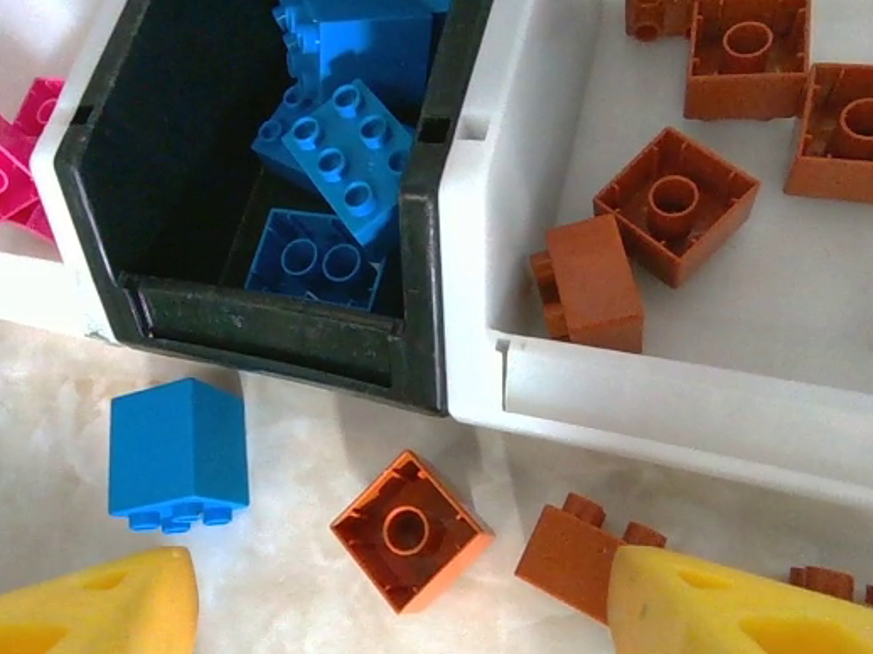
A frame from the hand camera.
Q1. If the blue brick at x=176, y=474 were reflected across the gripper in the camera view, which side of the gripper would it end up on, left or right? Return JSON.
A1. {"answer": "right"}

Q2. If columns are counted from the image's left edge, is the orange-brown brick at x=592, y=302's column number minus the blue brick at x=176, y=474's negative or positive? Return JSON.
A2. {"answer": "positive"}

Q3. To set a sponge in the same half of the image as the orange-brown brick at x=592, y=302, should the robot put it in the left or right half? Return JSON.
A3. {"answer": "right"}

